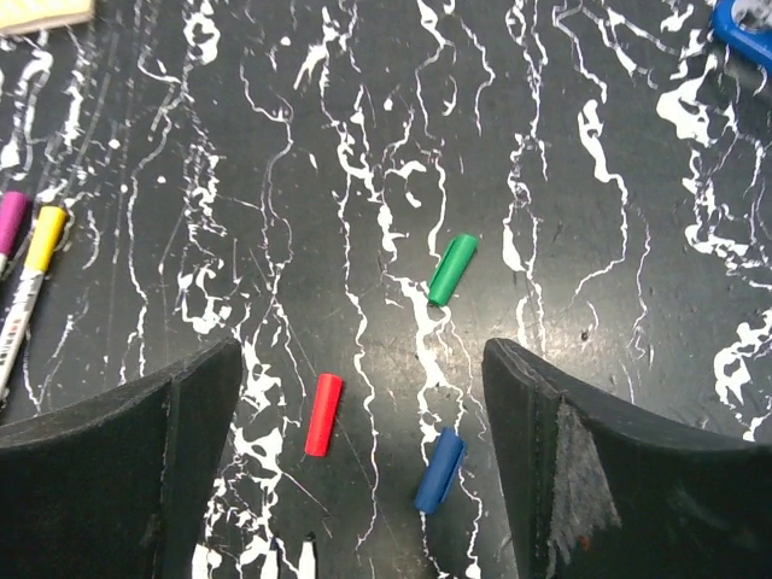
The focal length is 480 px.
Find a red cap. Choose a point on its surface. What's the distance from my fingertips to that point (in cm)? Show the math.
Where the fingertips would meet: pixel (360, 347), depth ≈ 14.9 cm
Red cap: pixel (331, 385), depth ≈ 24.8 cm
Ahead = object depth - fingertip depth = 24.8 - 14.9 = 9.9 cm
Right of the fingertips ≈ -2.1 cm
Down from the fingertips ≈ 3.1 cm
Straight-line distance = sqrt(ahead^2 + right^2 + down^2) = sqrt(9.9^2 + (-2.1)^2 + 3.1^2) = 10.6 cm
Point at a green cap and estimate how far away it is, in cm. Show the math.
Location: (454, 262)
Opposite edges: (432, 304), (467, 236)
Size in the image = sqrt((467 - 432)^2 + (304 - 236)^2) = 76 px
Real size ≈ 4.2 cm
Depth = focal length * real size / size in the image = 480 * 4.2 / 76 = 26.5 cm
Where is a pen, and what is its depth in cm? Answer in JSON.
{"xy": [52, 216], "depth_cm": 30.1}
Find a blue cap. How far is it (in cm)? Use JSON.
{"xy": [449, 451], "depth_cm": 23.6}
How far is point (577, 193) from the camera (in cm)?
26.8
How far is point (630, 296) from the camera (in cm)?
25.1
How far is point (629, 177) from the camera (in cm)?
26.6
